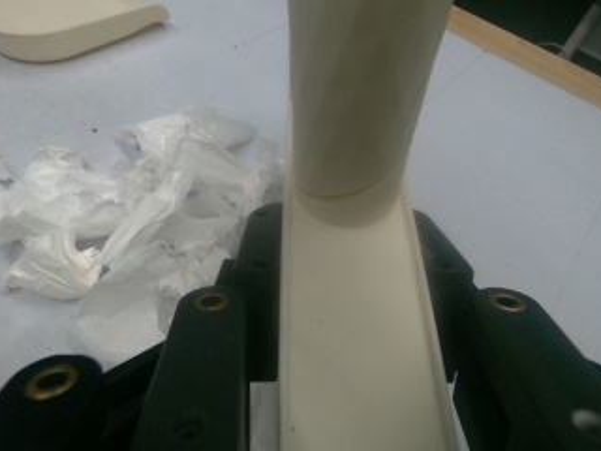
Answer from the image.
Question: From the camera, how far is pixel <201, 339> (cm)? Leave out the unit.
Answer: 6

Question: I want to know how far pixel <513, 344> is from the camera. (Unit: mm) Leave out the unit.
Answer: 61

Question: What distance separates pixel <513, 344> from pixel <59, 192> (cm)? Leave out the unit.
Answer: 18

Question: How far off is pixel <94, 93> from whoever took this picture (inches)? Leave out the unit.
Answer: 9

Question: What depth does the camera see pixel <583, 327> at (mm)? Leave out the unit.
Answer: 182

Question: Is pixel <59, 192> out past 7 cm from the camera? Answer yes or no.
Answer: yes

